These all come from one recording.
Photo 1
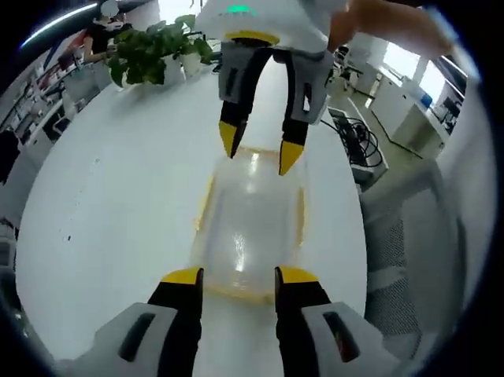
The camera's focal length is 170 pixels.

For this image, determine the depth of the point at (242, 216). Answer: Approximately 24.8 cm.
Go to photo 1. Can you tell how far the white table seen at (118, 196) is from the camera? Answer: Approximately 25.6 cm.
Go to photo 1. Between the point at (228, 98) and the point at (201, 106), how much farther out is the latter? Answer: Approximately 26.0 cm.
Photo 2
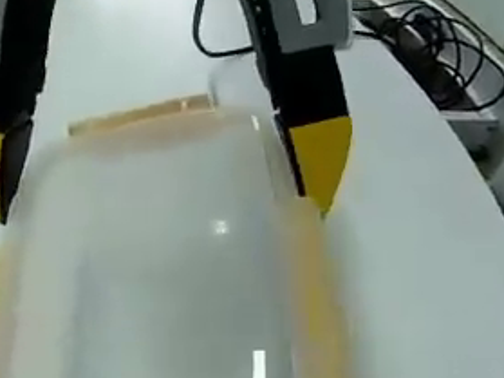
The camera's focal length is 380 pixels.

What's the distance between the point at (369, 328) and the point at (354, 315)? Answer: Approximately 0.9 cm.
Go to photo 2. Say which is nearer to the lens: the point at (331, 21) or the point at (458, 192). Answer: The point at (331, 21).
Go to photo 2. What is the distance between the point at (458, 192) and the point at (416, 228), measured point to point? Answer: Approximately 4.6 cm.
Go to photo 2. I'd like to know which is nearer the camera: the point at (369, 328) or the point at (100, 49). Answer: The point at (369, 328).
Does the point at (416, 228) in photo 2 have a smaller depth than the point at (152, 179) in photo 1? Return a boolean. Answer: True
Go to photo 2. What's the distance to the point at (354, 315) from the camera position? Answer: Approximately 17.1 cm.
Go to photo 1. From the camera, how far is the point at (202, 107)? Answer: Approximately 39.4 cm.
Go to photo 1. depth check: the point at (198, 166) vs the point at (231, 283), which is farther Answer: The point at (198, 166).
